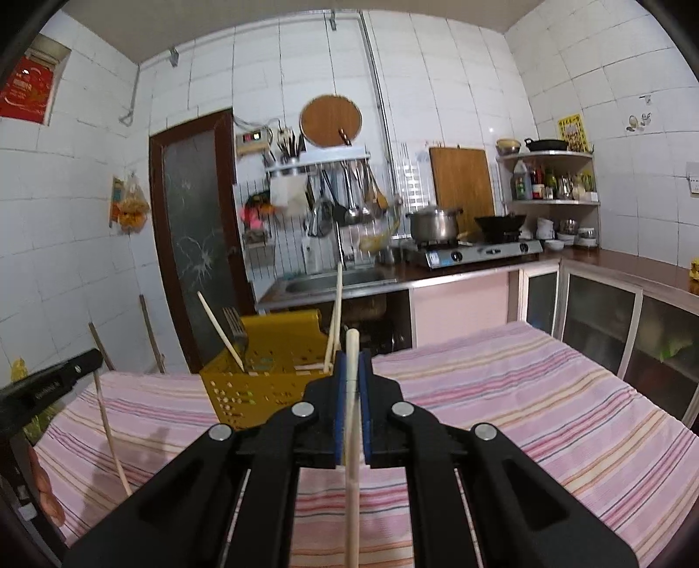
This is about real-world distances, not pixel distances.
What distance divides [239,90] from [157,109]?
25.89 inches

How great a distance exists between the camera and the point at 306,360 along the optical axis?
321mm

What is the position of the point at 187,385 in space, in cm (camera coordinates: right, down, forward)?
(-32.4, 19.5, 44.0)

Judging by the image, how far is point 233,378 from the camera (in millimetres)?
248

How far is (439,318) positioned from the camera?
45.30 inches

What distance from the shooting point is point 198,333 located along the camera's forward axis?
163.5cm

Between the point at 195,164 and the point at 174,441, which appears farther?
the point at 195,164

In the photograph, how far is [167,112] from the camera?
48.96 inches

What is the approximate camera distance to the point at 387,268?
136.4 centimetres

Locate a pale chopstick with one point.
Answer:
(352, 437)

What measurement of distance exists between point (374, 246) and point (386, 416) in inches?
58.87

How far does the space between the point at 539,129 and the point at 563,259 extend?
1.263 meters

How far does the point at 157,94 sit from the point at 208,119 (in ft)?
1.969

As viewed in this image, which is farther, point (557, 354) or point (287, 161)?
point (287, 161)

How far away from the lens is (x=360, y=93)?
1.379 metres

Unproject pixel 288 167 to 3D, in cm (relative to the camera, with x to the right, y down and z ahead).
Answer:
(-33.9, -66.3, 135.8)

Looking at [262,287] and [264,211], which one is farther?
[262,287]

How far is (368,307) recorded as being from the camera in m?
1.160
